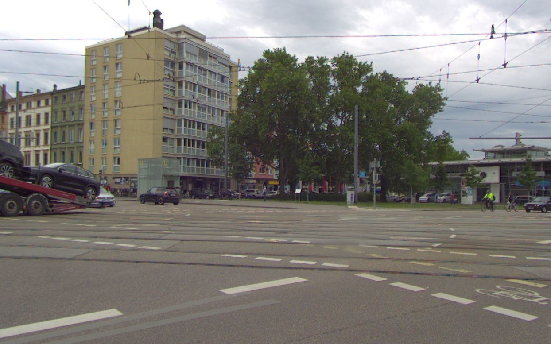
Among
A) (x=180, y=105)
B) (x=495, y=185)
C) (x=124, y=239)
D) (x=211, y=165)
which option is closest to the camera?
(x=124, y=239)

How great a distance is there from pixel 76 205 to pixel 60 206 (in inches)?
34.8

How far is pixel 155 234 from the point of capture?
11.4 metres

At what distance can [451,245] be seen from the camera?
10.9m

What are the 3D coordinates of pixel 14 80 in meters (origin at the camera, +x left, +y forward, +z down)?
(20.32, 32.45, -6.85)

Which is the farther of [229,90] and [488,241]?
[229,90]

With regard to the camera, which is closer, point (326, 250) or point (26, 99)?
point (326, 250)

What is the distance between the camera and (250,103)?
6105 centimetres

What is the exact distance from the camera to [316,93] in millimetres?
61989

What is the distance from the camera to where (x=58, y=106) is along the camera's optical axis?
70121mm

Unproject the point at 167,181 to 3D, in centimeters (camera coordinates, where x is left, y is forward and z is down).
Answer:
(1128, 4458, 94)

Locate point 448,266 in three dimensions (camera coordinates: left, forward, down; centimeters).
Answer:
(-295, 775, 156)

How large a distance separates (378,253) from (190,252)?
12.4 ft

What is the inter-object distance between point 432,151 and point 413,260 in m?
58.9

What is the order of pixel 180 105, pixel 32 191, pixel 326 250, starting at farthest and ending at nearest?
pixel 180 105
pixel 32 191
pixel 326 250

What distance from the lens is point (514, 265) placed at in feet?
26.7

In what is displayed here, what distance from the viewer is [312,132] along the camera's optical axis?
206 ft

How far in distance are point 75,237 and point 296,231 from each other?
6.23 m

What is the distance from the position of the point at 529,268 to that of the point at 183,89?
196 feet

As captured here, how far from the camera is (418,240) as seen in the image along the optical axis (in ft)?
38.4

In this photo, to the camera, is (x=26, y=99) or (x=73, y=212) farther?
(x=26, y=99)

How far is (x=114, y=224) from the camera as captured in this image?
44.5ft

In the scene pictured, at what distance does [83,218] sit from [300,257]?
10.9m
